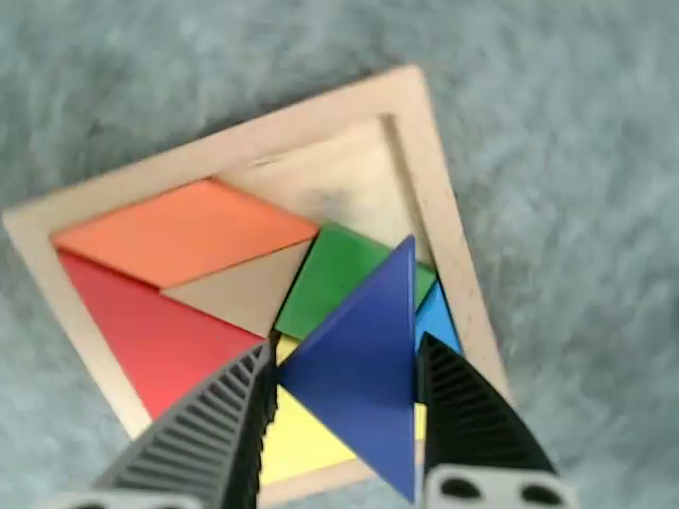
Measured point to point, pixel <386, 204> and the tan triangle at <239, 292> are 4.7 centimeters apart.
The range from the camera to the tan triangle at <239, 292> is 13.4 centimeters.
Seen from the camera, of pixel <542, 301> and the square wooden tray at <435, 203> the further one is pixel <542, 301>.
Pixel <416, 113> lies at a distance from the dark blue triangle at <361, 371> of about 6.1 centimeters.
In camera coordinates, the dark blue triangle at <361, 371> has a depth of 11.0 centimeters.
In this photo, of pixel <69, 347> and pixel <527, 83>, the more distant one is pixel <69, 347>.
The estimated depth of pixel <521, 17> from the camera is 11.1 centimeters.
